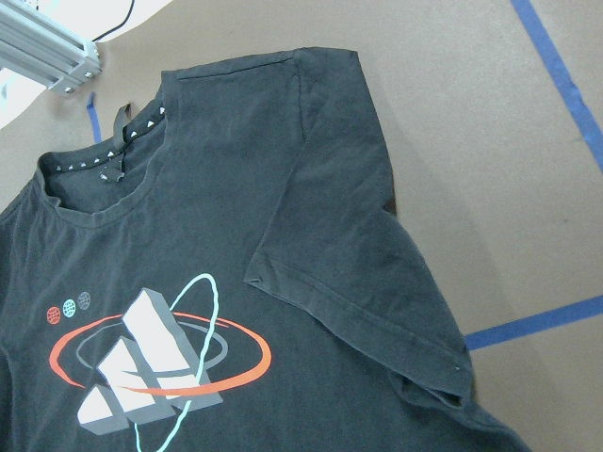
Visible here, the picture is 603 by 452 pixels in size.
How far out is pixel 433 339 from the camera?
25.4 centimetres

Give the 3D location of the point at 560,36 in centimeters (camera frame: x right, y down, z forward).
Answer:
(16.9, -12.4, 28.4)

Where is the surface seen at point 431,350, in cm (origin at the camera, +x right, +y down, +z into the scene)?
(7.4, 7.3, 25.2)

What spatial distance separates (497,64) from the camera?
299mm

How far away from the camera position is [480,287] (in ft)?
0.919

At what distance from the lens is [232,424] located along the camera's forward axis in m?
0.339

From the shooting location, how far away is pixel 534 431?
0.835 ft

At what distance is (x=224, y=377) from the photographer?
349 mm

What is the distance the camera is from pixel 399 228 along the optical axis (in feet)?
0.933

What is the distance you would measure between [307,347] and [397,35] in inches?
9.75

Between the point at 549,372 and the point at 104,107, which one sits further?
the point at 104,107

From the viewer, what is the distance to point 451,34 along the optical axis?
31.7 cm

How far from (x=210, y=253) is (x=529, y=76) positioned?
0.274 meters

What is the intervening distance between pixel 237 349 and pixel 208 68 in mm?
256

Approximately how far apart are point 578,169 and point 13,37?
477mm

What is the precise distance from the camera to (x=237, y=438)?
1.098 ft

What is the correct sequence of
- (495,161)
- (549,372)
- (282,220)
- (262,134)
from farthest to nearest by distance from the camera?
(262,134)
(282,220)
(495,161)
(549,372)

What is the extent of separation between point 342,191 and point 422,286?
9.2 cm

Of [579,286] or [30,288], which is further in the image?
[30,288]

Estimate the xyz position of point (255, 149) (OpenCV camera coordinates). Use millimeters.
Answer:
(-40, -64, 371)

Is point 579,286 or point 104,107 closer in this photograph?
point 579,286

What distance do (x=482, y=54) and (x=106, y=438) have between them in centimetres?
44.3

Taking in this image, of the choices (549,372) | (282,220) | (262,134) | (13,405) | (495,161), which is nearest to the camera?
(549,372)
